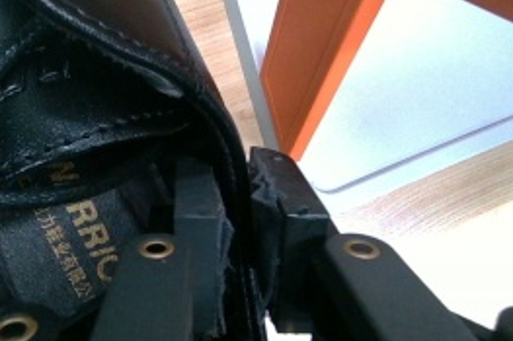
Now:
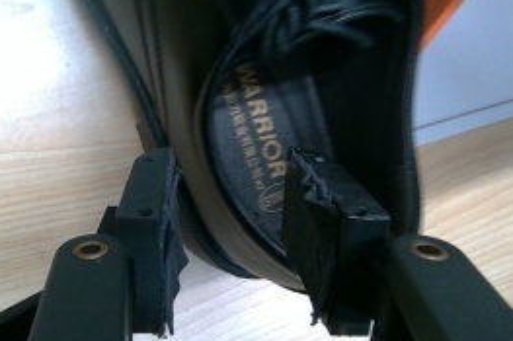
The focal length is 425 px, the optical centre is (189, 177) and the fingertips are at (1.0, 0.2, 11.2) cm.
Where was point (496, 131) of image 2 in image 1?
[493, 157]
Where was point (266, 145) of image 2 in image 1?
[101, 262]
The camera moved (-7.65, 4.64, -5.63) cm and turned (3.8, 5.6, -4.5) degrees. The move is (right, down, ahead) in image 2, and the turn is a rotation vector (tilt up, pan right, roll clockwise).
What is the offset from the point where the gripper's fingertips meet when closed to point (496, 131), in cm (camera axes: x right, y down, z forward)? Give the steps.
Same point in image 1: (493, 157)
Lens distortion: small
With the camera's turn undone = (493, 157) rotated by (-3.8, -5.6, 4.5) degrees = (434, 206)
Disparity in y = 206 − 131 = 75 px
Pixels from centre = 206 − 177 = 29 px
Depth = (focal length × move down − pixels from centre × move ahead) / disparity = (425 × 4.64 − 29 × (-5.63)) / 75 = (1972 − (-163.27)) / 75 = 2135.27 / 75 = 28.5 cm
Right of the camera ≈ 20.9 cm
Down from the camera ≈ -3.1 cm
From the fingertips = (right, down, depth) − fingertips = (20.9, -3.1, 28.5) − (1.0, 0.2, 11.2) = (19.9, -3.3, 17.3) cm
Between the fingers? no
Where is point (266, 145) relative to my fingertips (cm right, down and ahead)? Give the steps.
Same point in image 1: (101, 262)
Lens distortion: small
With the camera's turn undone = (101, 262) rotated by (-3.8, -5.6, 4.5) degrees = (47, 285)
Disparity in x = 47 − 266 = -219 px
Pixels from centre = 47 − 189 = -142 px
Depth = (focal length × move right − pixels from centre × move ahead) / disparity = (425 × (-7.65) − (-142) × (-5.63)) / (-219) = (-3251.25 − 799.46) / (-219) = -4050.71 / (-219) = 18.5 cm
Right of the camera = (x − centre x) × depth / focal length = (266 − 189) × 18.5 / 425 = 3.4 cm
Down from the camera = (y − centre y) × depth / focal length = (145 − 177) × 18.5 / 425 = -1.4 cm
From the fingertips = (right, down, depth) − fingertips = (3.4, -1.4, 18.5) − (1.0, 0.2, 11.2) = (2.4, -1.6, 7.3) cm
Between the fingers? no
